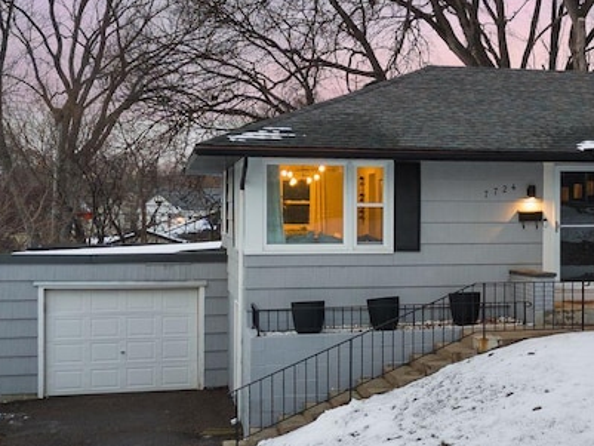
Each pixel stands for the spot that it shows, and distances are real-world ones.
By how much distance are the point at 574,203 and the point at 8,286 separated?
9.68 m

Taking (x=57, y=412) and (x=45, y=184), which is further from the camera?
(x=45, y=184)

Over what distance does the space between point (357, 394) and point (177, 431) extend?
3.61 meters

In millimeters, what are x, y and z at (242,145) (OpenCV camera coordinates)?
(-692, -1017, 13282)

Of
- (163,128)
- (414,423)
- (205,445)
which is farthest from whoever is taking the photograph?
(163,128)

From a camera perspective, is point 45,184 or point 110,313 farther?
point 45,184

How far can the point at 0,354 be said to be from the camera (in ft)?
57.7

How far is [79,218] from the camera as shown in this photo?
36010 millimetres

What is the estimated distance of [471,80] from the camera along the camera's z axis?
55.0 ft

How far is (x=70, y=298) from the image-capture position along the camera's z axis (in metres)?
17.8

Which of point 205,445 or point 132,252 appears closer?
point 205,445

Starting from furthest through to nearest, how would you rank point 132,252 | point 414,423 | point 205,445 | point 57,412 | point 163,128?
point 163,128 → point 132,252 → point 57,412 → point 205,445 → point 414,423

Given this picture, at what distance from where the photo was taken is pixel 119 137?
36.8 m

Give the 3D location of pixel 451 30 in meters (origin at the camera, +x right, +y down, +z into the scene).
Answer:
(5.07, -6.34, 31.86)

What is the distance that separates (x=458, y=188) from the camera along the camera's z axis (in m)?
14.2

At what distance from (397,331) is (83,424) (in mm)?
5312

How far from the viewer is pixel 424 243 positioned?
14.1 meters

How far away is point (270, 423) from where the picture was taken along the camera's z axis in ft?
42.4

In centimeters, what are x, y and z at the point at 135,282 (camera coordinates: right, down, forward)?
(-277, 105, 1782)

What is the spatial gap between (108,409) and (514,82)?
8723 mm

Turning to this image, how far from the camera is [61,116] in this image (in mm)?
34975

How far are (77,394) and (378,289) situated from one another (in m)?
6.49

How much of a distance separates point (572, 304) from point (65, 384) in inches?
358
